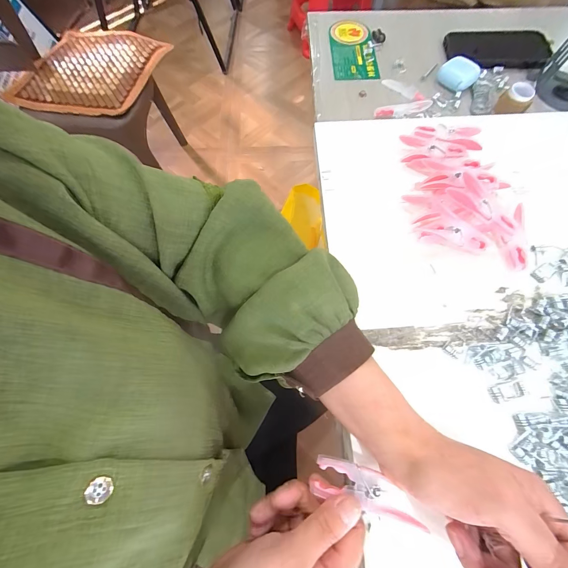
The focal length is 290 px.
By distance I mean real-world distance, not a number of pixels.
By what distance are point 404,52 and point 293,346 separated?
50.3 cm

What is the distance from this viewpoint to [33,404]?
0.14 meters

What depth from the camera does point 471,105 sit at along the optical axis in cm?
40.2

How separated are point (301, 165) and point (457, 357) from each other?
48.75 inches

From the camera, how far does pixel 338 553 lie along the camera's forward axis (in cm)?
19.1

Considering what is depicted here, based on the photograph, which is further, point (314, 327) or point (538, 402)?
point (538, 402)

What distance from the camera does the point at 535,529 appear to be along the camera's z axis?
0.15 m

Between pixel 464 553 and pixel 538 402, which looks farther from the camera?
pixel 538 402

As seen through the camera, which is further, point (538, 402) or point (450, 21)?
point (450, 21)

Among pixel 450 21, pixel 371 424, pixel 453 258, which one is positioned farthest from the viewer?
pixel 450 21

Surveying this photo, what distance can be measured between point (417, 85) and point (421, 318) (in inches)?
14.30

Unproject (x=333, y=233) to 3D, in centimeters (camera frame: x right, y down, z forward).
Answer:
(5.4, -5.6, 32.1)

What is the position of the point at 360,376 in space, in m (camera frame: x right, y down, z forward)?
(0.055, 0.066, 0.208)

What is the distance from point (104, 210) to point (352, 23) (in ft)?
1.77

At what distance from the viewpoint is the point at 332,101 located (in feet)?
1.44

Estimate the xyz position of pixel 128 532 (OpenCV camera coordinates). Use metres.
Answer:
(-0.075, 0.120, 0.141)

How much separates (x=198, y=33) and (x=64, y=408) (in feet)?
6.39

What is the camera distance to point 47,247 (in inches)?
5.82

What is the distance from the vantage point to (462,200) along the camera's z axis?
0.29m

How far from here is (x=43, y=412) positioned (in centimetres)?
14.4

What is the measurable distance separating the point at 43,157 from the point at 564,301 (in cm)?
40.8

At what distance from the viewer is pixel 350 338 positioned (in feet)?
0.71

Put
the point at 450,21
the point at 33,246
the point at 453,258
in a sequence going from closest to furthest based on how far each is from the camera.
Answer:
the point at 33,246 → the point at 453,258 → the point at 450,21
